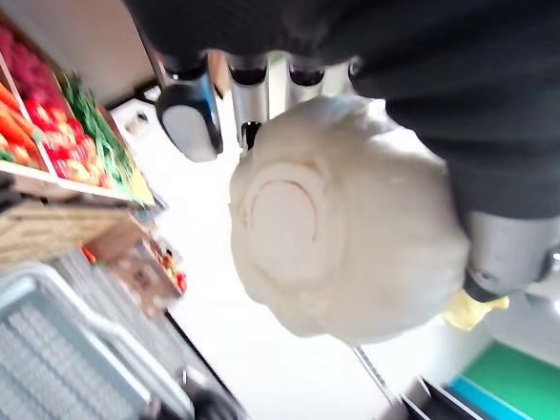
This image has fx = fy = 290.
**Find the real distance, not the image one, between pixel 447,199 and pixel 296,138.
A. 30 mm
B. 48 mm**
B

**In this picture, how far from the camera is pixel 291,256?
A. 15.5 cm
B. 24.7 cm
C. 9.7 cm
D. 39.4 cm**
C

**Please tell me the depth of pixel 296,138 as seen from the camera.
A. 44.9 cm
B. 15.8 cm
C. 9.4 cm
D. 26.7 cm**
C

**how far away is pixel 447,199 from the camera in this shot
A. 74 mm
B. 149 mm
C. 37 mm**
A

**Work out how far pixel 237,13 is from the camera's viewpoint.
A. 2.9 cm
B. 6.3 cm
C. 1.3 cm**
B

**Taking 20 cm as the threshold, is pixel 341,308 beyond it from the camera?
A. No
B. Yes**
A

